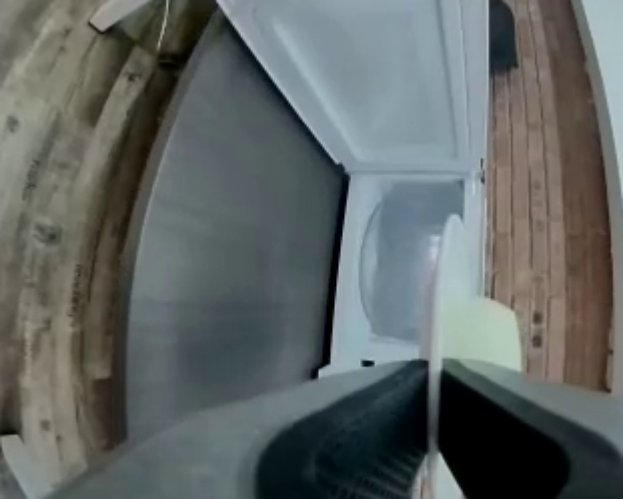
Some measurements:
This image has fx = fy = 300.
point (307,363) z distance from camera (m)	0.48
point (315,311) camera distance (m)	0.50
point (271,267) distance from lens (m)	0.40
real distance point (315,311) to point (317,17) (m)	0.40
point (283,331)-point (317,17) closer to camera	point (317,17)
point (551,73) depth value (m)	0.77
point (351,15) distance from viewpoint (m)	0.23
